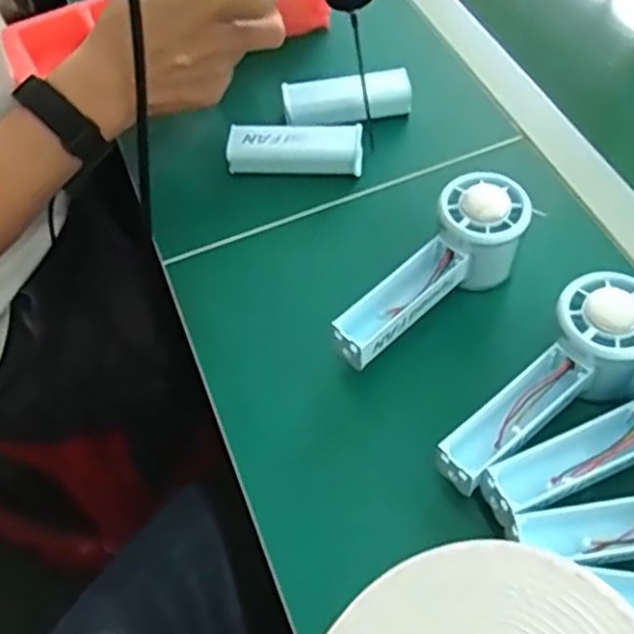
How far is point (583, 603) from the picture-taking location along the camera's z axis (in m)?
0.232

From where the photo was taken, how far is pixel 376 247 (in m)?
0.520

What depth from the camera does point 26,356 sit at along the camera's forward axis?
0.610m

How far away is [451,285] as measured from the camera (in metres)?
0.446

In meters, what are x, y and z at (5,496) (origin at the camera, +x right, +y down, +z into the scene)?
(-0.490, 0.283, 1.087)

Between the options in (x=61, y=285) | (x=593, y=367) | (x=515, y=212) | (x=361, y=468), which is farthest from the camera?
(x=61, y=285)

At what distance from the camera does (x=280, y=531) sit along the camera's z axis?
49.4cm

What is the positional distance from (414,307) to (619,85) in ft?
3.694

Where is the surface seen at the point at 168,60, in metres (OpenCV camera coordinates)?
(-0.103, -0.177, 0.475)

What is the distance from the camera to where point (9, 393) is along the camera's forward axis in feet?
2.082

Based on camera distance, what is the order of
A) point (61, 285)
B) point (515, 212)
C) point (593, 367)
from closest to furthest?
1. point (593, 367)
2. point (515, 212)
3. point (61, 285)

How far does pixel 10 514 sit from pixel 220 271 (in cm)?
79.0

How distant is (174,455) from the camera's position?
723 mm

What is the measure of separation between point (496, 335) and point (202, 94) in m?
0.272

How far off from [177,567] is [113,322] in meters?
0.220

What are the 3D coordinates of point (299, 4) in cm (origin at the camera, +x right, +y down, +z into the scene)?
(-1.6, -27.7, 60.9)

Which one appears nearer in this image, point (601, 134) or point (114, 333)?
point (114, 333)

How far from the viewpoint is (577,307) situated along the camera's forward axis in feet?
1.285

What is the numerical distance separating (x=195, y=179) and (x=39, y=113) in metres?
0.122

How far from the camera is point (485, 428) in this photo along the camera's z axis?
1.284 ft

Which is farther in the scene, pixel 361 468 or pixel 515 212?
pixel 361 468

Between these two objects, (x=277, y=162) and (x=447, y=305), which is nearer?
(x=447, y=305)

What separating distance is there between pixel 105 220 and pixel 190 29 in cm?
19.2
